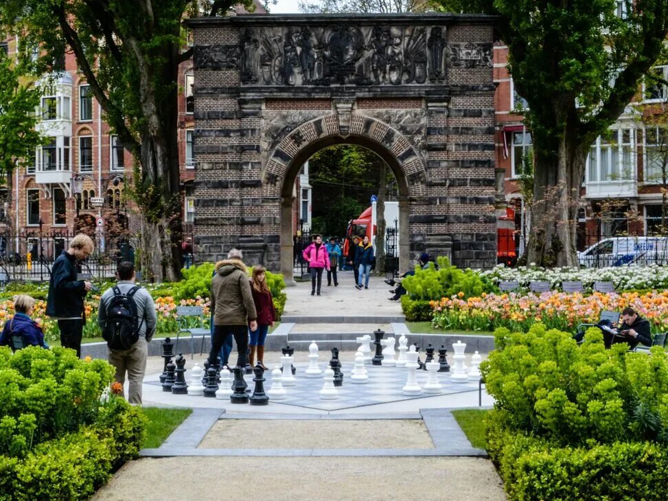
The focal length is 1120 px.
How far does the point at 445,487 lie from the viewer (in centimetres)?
863

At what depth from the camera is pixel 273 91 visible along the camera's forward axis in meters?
30.7

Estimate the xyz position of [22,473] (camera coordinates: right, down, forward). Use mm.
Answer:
(-2102, 1511, 7599)

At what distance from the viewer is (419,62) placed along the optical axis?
101 ft

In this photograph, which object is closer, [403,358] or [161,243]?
[403,358]

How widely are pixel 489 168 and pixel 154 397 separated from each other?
18744 millimetres

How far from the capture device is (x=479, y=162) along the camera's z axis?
101ft

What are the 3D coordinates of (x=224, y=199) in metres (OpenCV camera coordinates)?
(-3.03, -1.41, 30.99)

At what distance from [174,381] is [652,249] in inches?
1050

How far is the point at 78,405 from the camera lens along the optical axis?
355 inches

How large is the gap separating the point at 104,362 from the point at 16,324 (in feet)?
6.53

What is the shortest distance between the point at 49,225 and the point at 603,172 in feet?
91.5

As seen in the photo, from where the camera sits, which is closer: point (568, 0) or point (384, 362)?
point (384, 362)

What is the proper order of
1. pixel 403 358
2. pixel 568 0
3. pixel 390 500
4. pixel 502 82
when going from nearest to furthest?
1. pixel 390 500
2. pixel 403 358
3. pixel 568 0
4. pixel 502 82

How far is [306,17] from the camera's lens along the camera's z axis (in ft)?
99.8

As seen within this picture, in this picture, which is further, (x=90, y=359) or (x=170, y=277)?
(x=170, y=277)

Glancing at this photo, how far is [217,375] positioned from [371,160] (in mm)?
43927

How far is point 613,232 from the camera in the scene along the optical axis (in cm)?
4791

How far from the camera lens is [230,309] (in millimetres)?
14143

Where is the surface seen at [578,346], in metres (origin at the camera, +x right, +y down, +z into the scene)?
(1.98, 0.78, 9.06)

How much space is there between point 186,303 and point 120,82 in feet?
44.7

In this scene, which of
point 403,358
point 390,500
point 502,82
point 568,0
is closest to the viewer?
point 390,500

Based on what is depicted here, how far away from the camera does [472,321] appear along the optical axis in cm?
1998
